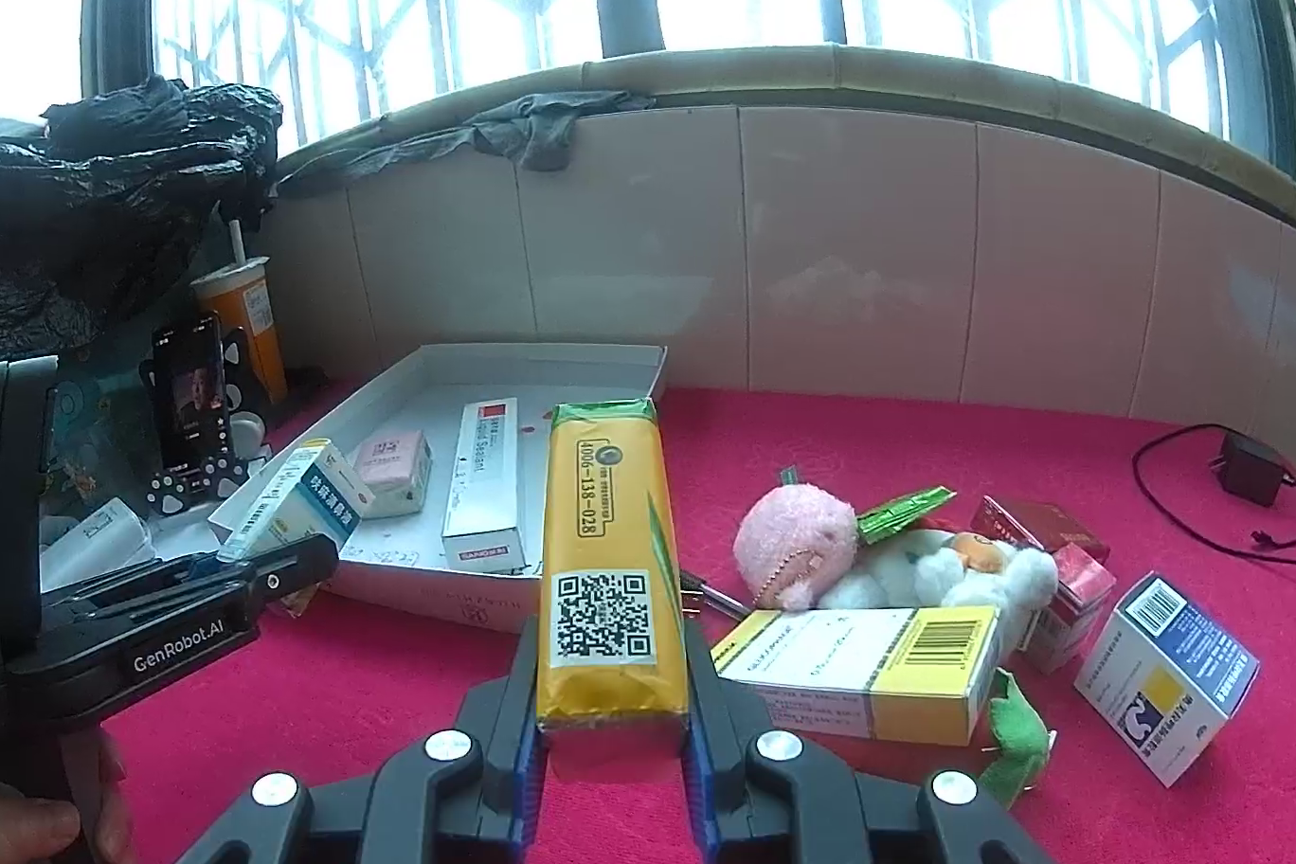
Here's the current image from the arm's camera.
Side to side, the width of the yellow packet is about 0.9 inches.
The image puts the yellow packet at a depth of 3.9 inches.
